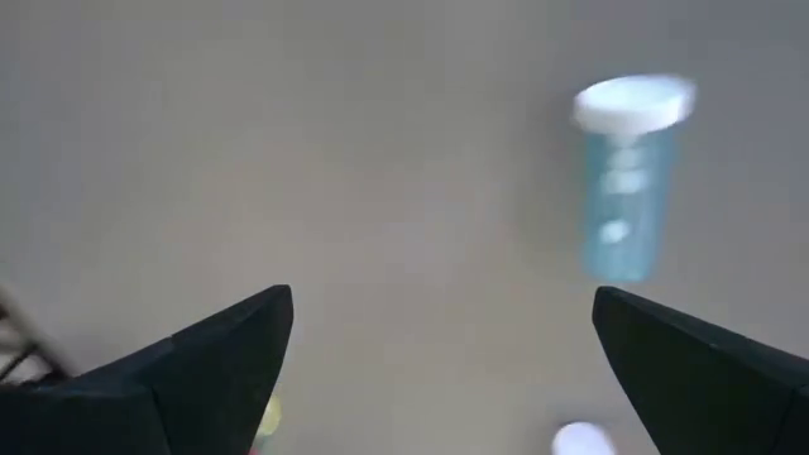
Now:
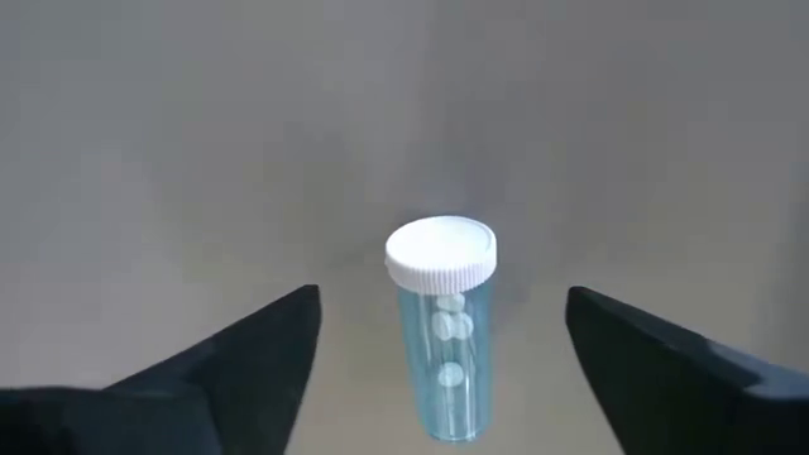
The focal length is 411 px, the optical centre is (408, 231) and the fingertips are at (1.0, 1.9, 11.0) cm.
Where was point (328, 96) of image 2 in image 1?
out of view
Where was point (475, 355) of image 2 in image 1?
[650, 204]
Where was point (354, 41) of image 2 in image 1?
out of view
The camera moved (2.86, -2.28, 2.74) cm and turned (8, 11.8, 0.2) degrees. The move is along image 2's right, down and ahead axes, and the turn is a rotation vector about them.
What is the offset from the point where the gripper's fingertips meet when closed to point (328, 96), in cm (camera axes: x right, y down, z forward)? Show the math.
Match in image 1: out of view, so can't triangulate
Depth ≈ 10.1 cm
Right of the camera = (x - centre x) × depth / focal length = (328 - 408) × 10.1 / 411 = -2.0 cm
Down from the camera = (y - centre y) × depth / focal length = (96 - 231) × 10.1 / 411 = -3.3 cm
Offset = (right, down, depth) - fingertips = (-2.0, -3.3, 10.1) - (1.0, 1.9, 11.0) = (-3.0, -5.2, -0.9) cm
Between the fingers? no
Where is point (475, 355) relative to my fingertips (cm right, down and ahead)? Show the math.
Match in image 1: (650, 204)
Lens distortion: small
Without the rotation = (650, 204) rotated by (-8, -11.8, -0.2) degrees = (547, 261)
Parallax in y = 261 - 355 = -94 px
Pixels from centre = 261 - 231 = 30 px
Depth = (focal length × move down - pixels from centre × move ahead) / parallax = (411 × (-2.28) - 30 × 2.74) / (-94) = (-937.08 - 82.2) / (-94) = -1019.28 / (-94) = 10.8 cm
Right of the camera = (x - centre x) × depth / focal length = (475 - 408) × 10.8 / 411 = 1.8 cm
Down from the camera = (y - centre y) × depth / focal length = (355 - 231) × 10.8 / 411 = 3.3 cm
Offset = (right, down, depth) - fingertips = (1.8, 3.3, 10.8) - (1.0, 1.9, 11.0) = (0.8, 1.4, -0.2) cm
Between the fingers? maybe
